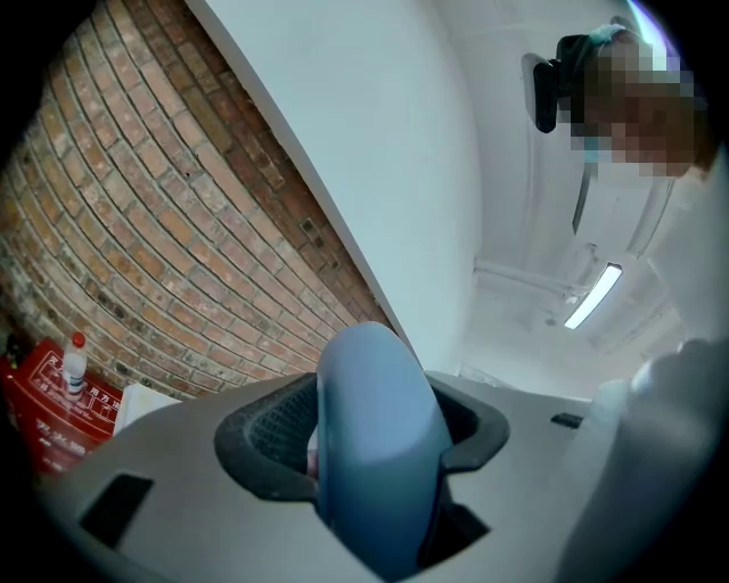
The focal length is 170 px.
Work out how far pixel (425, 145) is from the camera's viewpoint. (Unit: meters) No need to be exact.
about 0.71 m

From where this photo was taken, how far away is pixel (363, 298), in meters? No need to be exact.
about 0.92 m

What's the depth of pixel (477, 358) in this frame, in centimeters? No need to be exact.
about 334 cm

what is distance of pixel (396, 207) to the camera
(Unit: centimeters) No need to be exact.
about 69 cm

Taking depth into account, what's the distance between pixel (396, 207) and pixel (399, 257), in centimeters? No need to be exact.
about 23 cm

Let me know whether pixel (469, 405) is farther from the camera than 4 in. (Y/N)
N

